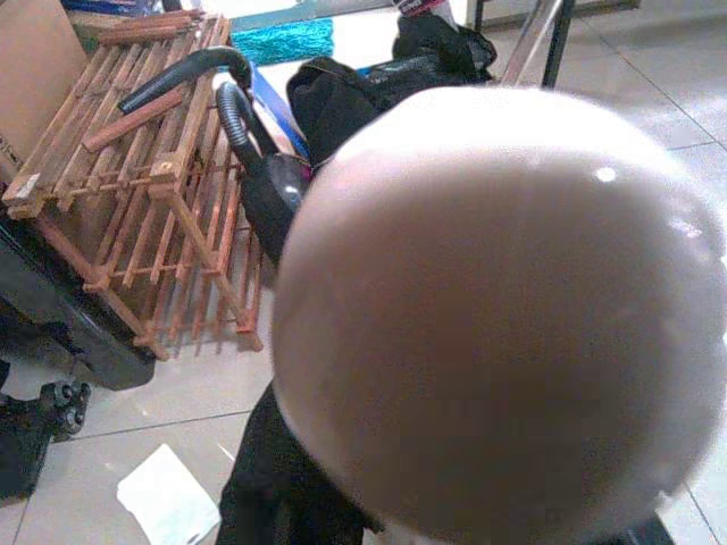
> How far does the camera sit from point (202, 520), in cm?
75.3 cm or so.
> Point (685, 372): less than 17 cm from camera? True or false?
True.
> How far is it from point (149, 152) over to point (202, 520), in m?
Looks like 0.588 m.
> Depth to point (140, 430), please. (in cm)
That's 86.2 cm.
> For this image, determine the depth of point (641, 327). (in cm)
The depth is 8.0 cm.
